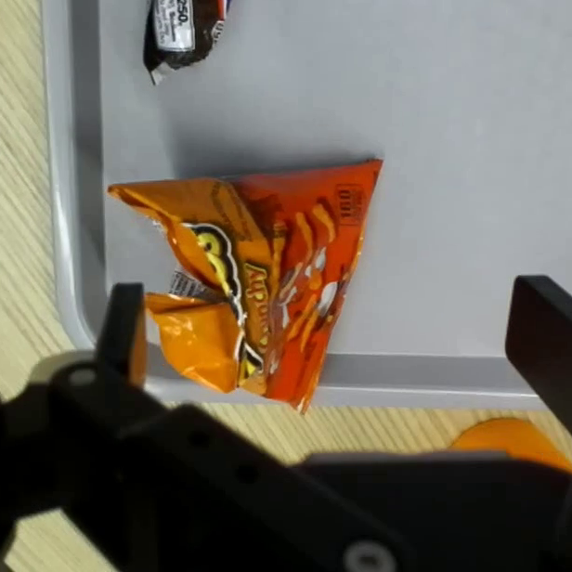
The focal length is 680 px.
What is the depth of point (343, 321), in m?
0.325
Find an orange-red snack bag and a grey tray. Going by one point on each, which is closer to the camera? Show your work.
Orange-red snack bag: at (262, 229), depth ≈ 24.6 cm
Grey tray: at (530, 48), depth ≈ 27.7 cm
Compare the depths: 24.6 < 27.7
Closer: orange-red snack bag
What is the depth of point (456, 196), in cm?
30.1
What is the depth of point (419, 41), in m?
0.275
